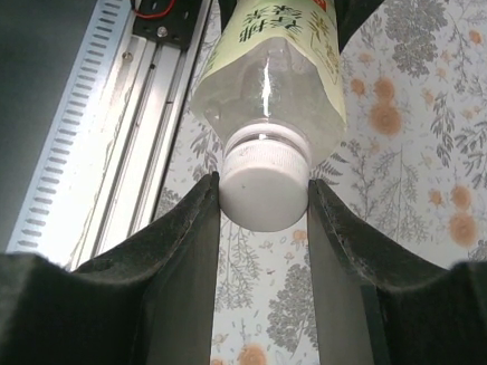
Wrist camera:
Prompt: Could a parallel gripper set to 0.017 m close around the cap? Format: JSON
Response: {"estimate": false}

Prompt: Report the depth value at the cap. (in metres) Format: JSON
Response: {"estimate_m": 0.133}

